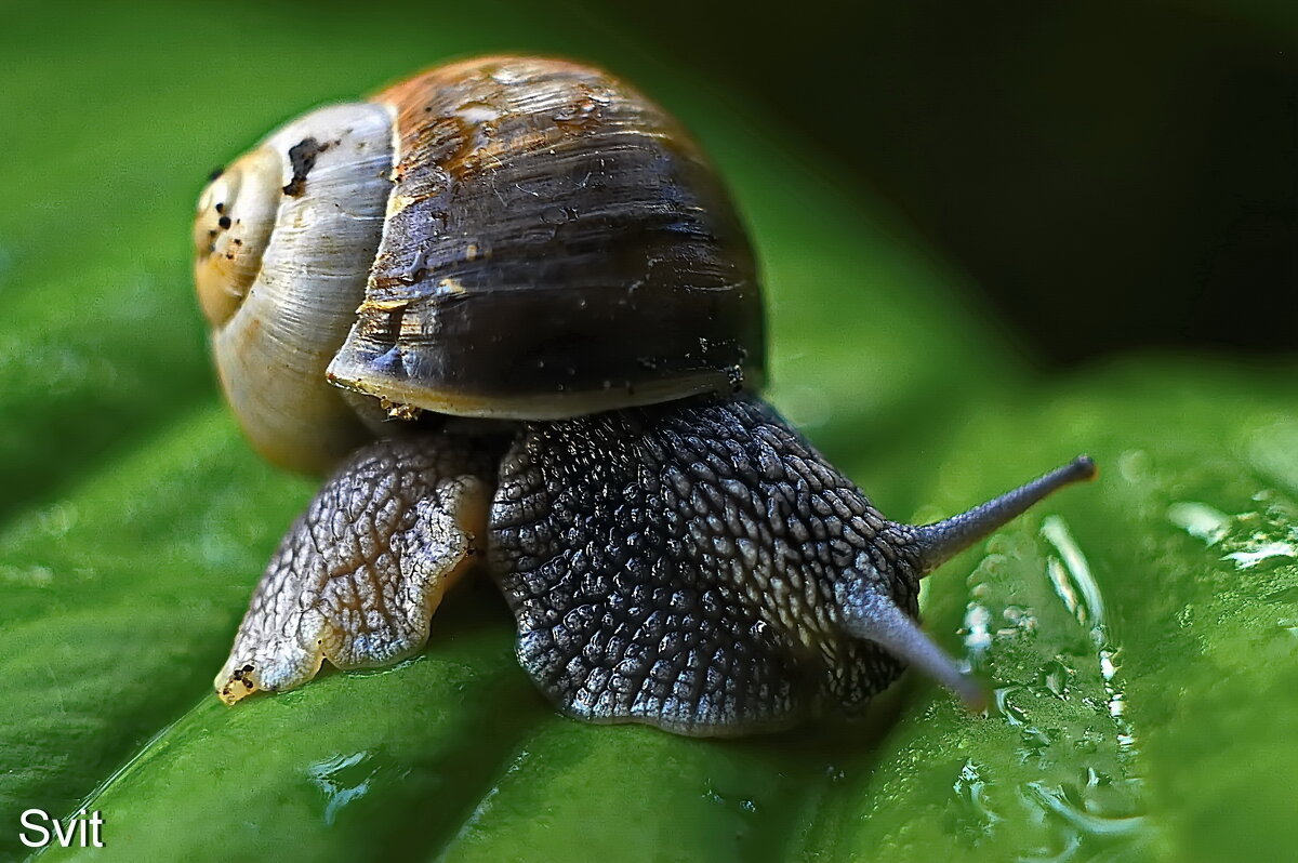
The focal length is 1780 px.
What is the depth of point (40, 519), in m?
0.117
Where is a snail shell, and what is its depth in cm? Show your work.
Location: (472, 260)
Edge pixels: (199, 287), (744, 236)
Size in pixels = √((744 − 199)² + (287 − 236)²) = 547 px
True size ≈ 3.2 cm
Distance from the camera = focal length × true size / size in pixels = 1780 × 3.2 / 547 = 10.4 cm
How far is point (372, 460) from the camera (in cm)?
11.0
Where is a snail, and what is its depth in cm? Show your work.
Location: (544, 413)
Edge pixels: (252, 154), (979, 699)
Size in pixels = √((979 − 252)² + (699 − 154)²) = 909 px
True size ≈ 5.3 cm
Distance from the camera = focal length × true size / size in pixels = 1780 × 5.3 / 909 = 10.4 cm
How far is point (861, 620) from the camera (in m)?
0.099
